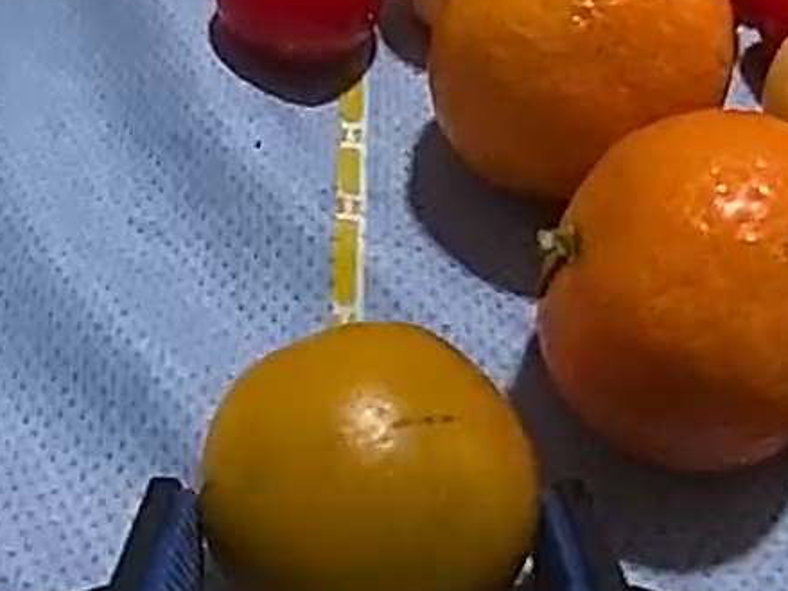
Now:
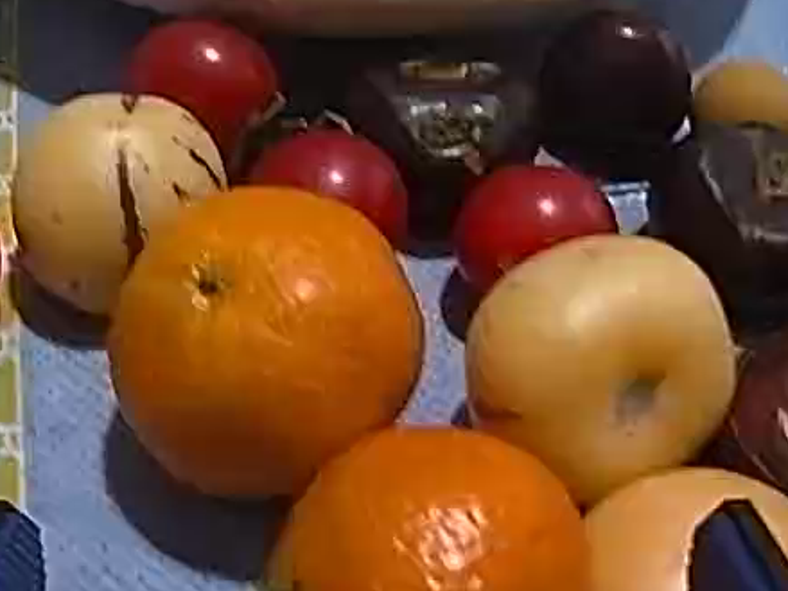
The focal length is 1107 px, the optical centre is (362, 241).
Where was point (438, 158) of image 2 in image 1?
out of view
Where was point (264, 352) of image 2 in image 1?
[631, 17]
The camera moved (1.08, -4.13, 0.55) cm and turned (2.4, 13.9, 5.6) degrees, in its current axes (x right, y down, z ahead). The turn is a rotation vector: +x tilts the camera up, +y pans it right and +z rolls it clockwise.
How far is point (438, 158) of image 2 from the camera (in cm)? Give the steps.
Same point in image 1: out of view, so can't triangulate
Estimated depth ~ 20.6 cm
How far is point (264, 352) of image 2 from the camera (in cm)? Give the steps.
Same point in image 1: (631, 17)
Lens distortion: too large to triangulate
Estimated depth ~ 14.8 cm
